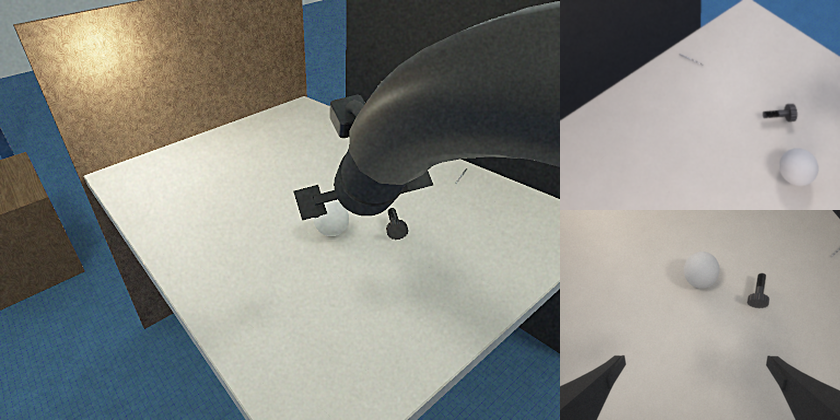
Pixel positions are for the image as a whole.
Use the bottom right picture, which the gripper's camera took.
### Ranking the point at (x=804, y=236) and the point at (x=774, y=354) by distance from the camera, which comes out farther?
The point at (x=804, y=236).

### Which one is deeper in the image, the point at (x=757, y=249) or the bolt at (x=759, y=297)?
The point at (x=757, y=249).

### Depth-wise, which is further back, the point at (x=668, y=225) or the point at (x=710, y=284)?
The point at (x=668, y=225).

### Camera-to-point at (x=574, y=362) range?
274 millimeters.

### Estimate depth: the point at (x=610, y=292).
319 millimeters.

